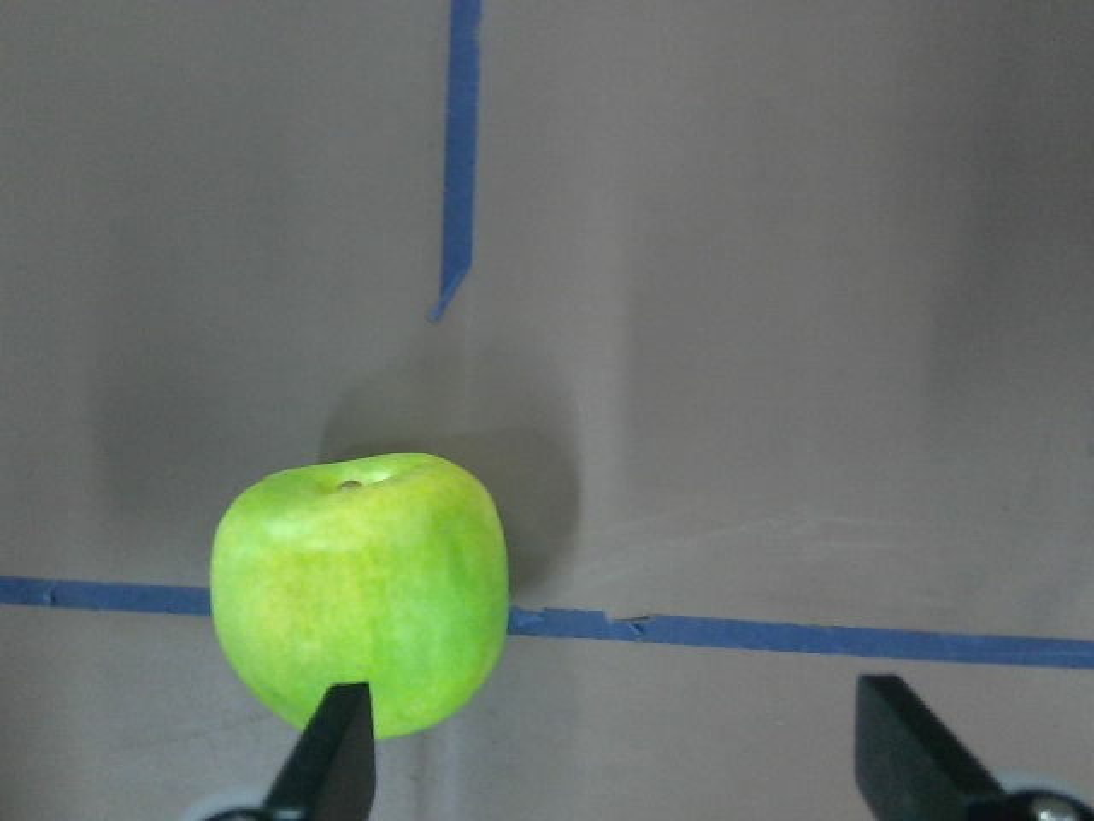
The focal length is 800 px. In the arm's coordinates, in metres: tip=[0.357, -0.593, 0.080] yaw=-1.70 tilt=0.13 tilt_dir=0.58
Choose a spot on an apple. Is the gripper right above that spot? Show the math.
Apple: at (363, 590)
Spot straight below the gripper: (614, 594)
Gap right in the picture ≈ -0.061 m
Gap up in the picture ≈ 0.013 m
Picture right, in the arm's axes = (cos(yaw), sin(yaw)) = (cos(-1.70), sin(-1.70)) = (-0.129, -0.992)
Picture up, in the arm's axes = (-sin(yaw), cos(yaw)) = (0.992, -0.129)
Move = gap right × picture right + gap up × picture up = -0.061 × (-0.129, -0.992) + 0.013 × (0.992, -0.129) = (0.021, 0.059) m
Goal = tip + move = (0.357, -0.593) + (0.021, 0.059) = (0.378, -0.534) m
Length of the move = √(0.021² + 0.059²) = 0.063 m
Lined up (within 0.02 m)? 0.063 ≥ 0.02, so no
